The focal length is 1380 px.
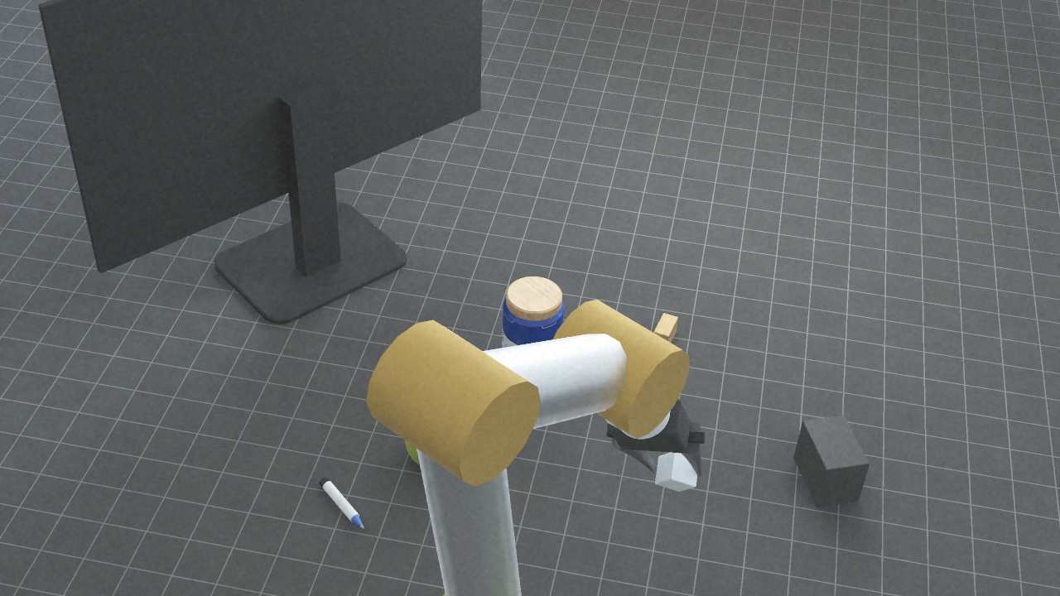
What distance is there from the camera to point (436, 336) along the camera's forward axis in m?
1.003

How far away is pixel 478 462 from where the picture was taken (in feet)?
3.228

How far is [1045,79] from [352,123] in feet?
3.963

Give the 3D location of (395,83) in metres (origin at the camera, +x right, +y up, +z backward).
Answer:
(-0.174, 0.278, -1.785)

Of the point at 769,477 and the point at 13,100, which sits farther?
the point at 13,100

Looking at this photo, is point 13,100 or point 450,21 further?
point 13,100

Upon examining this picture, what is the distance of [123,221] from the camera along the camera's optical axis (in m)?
1.614

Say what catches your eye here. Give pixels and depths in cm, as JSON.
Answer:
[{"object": "marker", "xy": [340, 501], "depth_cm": 154.6}, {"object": "cube", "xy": [675, 473], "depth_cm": 142.7}]

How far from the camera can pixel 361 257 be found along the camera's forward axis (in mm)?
1865

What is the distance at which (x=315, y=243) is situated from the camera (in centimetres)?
180.8

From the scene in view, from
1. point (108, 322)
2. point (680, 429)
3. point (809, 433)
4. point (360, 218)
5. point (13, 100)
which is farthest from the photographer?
point (13, 100)

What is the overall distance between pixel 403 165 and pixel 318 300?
1.072ft

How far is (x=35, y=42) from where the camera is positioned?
88.97 inches

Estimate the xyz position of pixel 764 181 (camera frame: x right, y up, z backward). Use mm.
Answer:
(348, 173, -2046)

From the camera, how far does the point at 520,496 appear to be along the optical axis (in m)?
1.575

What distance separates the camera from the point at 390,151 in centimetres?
206.9

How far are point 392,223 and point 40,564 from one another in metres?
0.687

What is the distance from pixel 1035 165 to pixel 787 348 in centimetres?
61.0
